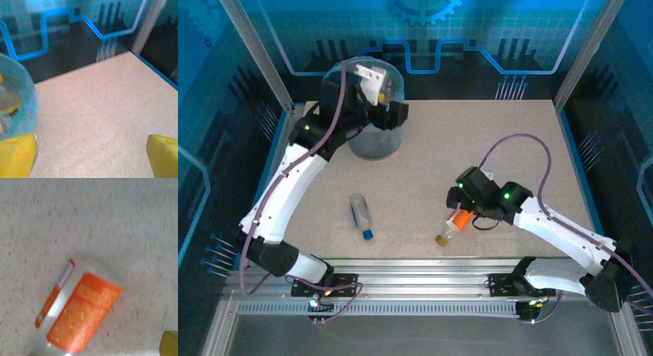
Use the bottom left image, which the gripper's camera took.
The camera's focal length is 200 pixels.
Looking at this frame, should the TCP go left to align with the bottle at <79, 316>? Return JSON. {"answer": false}
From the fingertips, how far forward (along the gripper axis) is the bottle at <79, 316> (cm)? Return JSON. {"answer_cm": 6.9}
